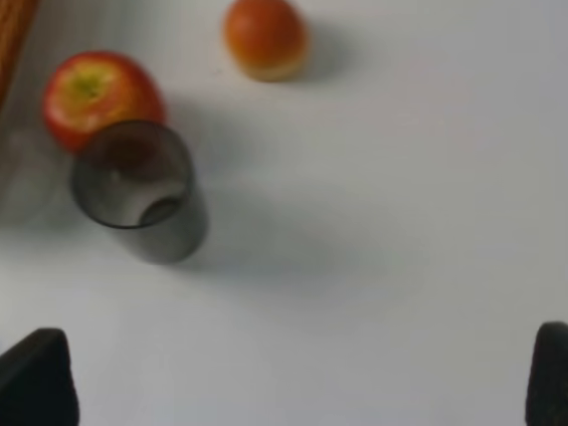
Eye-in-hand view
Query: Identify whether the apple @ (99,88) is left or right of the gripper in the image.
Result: left
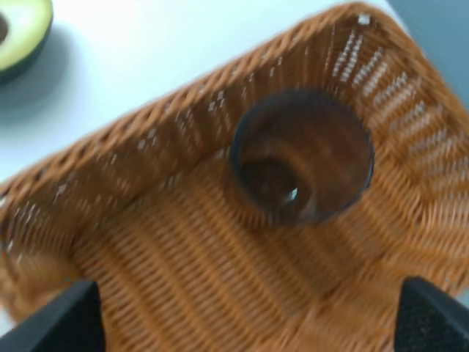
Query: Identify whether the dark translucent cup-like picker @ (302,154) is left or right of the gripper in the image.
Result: right
